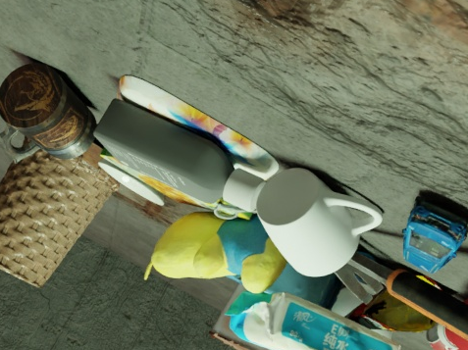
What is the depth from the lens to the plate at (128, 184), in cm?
121.7
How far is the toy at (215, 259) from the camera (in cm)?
111.2
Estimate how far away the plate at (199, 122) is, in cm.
96.4
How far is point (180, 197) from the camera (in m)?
1.069
